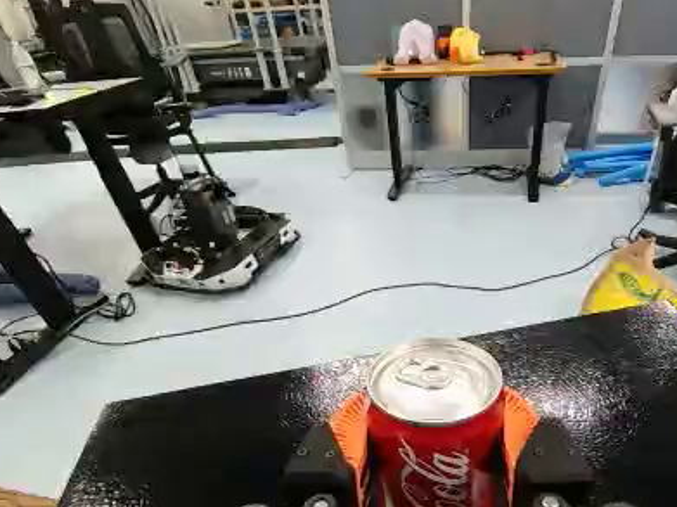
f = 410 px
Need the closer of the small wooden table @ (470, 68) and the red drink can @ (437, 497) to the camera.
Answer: the red drink can
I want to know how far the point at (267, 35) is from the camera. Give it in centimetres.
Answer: 523.5 centimetres
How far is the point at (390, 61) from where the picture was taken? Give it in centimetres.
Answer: 260.3 centimetres
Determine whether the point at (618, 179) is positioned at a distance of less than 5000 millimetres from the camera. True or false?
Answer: true
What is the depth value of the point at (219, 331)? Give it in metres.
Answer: 1.773 metres
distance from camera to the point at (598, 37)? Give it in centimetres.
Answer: 239.4 centimetres
